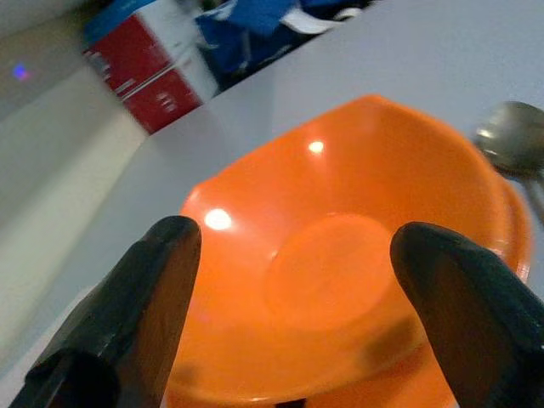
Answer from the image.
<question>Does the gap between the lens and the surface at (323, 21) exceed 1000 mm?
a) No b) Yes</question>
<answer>a)</answer>
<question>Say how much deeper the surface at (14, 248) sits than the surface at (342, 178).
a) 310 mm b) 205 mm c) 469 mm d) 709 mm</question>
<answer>b)</answer>
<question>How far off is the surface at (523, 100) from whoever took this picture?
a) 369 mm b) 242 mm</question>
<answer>b)</answer>
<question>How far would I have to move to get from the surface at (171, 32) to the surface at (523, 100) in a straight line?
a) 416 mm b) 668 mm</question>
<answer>b)</answer>
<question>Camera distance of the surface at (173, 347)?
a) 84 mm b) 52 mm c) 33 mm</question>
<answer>a)</answer>
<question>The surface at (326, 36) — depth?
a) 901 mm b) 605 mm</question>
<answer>b)</answer>
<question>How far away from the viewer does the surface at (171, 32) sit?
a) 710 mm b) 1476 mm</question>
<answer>a)</answer>
